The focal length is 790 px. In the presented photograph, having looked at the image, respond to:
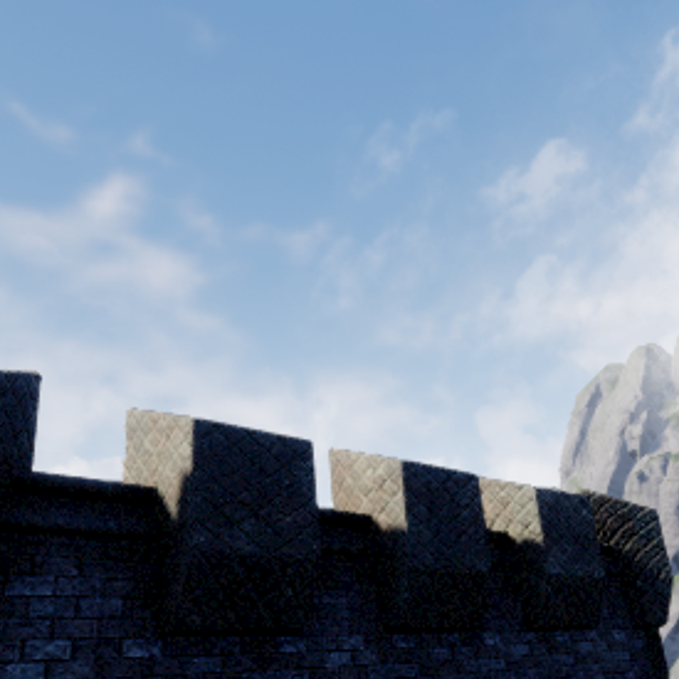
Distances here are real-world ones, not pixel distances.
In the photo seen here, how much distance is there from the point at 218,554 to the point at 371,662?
7.64ft

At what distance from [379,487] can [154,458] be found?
258 cm

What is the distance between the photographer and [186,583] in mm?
6665

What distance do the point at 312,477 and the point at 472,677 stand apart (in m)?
3.29

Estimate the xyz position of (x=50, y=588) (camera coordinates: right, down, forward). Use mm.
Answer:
(-2154, 1965, 6410)

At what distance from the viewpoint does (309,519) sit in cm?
758

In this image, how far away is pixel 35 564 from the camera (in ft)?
21.1

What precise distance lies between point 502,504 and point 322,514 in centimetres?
326

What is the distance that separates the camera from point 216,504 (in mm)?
7008

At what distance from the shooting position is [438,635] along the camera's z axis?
874cm

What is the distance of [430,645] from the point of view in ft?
28.2

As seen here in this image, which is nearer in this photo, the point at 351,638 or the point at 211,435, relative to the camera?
the point at 211,435

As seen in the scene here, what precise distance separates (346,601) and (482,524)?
2008 mm

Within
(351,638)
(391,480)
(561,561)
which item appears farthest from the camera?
(561,561)

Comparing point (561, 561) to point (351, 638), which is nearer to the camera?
point (351, 638)

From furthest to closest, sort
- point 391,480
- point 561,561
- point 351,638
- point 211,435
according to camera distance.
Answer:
point 561,561, point 391,480, point 351,638, point 211,435

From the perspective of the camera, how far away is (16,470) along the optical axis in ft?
21.9

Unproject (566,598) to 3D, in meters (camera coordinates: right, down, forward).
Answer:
(3.02, 3.46, 9.88)

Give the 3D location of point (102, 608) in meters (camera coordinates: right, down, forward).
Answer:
(-1.83, 2.20, 6.59)

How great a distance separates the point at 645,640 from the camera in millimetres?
11426

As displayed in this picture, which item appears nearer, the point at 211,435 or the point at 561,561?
the point at 211,435

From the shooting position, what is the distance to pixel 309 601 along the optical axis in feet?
24.3

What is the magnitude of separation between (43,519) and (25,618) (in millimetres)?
736
